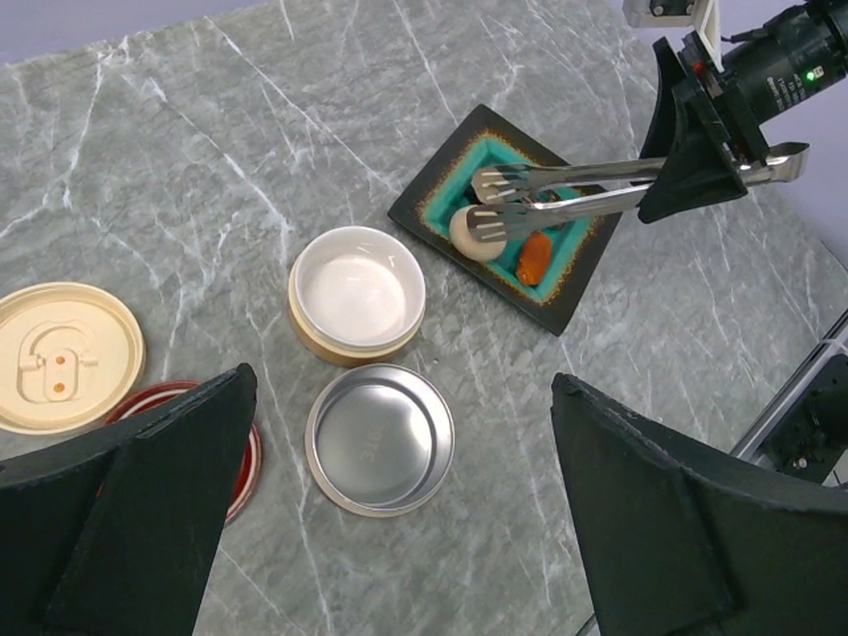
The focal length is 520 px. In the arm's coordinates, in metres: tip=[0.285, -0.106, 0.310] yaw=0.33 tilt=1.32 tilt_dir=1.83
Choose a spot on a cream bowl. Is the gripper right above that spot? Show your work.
Cream bowl: at (361, 292)
Where the gripper would land: (320, 486)
Error right in the picture: about 0.022 m
Error up in the picture: about 0.172 m
Picture right, in the arm's axes = (cos(yaw), sin(yaw)) = (cos(0.33), sin(0.33)) = (0.946, 0.324)
Picture up, in the arm's axes = (-sin(yaw), cos(yaw)) = (-0.324, 0.946)
Move = error right * picture right + error up * picture up = 0.022 * (0.946, 0.324) + 0.172 * (-0.324, 0.946) = (-0.035, 0.170) m
New position = tip + move = (0.285, -0.106) + (-0.035, 0.170) = (0.250, 0.064) m
Length of the move = sqrt((-0.035)^2 + 0.170^2) = 0.174 m
Lined up (within 0.02 m)? 0.174 >= 0.02, so no
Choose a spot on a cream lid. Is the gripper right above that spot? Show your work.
Cream lid: at (72, 343)
Where the gripper would land: (320, 486)
Error right in the picture: about -0.196 m
Error up in the picture: about 0.099 m
Picture right, in the arm's axes = (cos(yaw), sin(yaw)) = (cos(0.33), sin(0.33)) = (0.946, 0.324)
Picture up, in the arm's axes = (-sin(yaw), cos(yaw)) = (-0.324, 0.946)
Move = error right * picture right + error up * picture up = -0.196 * (0.946, 0.324) + 0.099 * (-0.324, 0.946) = (-0.217, 0.030) m
New position = tip + move = (0.285, -0.106) + (-0.217, 0.030) = (0.068, -0.076) m
Length of the move = sqrt((-0.217)^2 + 0.030^2) = 0.219 m
Lined up (within 0.02 m)? 0.219 >= 0.02, so no
